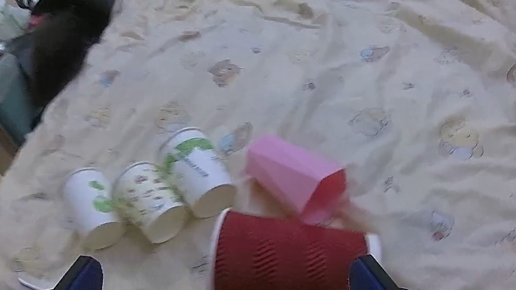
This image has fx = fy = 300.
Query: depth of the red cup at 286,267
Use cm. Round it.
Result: Looks like 21 cm.
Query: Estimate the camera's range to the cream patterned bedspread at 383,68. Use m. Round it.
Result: The cream patterned bedspread at 383,68 sits about 0.38 m away.
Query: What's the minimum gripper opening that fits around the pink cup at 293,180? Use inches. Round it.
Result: About 2 in.
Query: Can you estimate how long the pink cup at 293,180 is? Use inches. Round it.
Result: About 5 in.
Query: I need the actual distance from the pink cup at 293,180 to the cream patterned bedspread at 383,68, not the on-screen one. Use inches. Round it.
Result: It comes to 10 in.
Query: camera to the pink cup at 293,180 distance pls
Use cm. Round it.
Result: It's 27 cm away.
